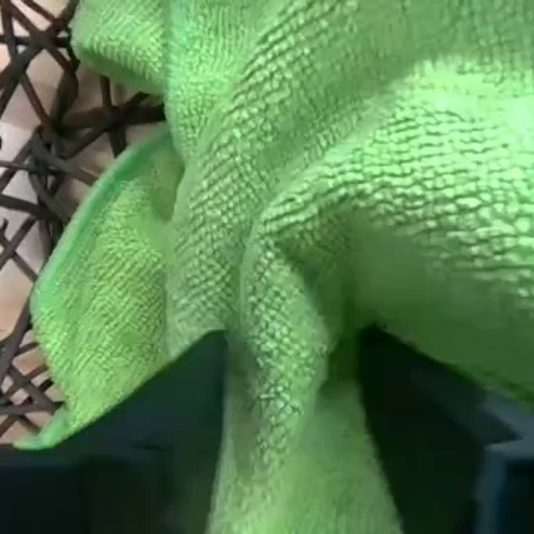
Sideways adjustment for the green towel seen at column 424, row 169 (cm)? 1.5 centimetres to the right
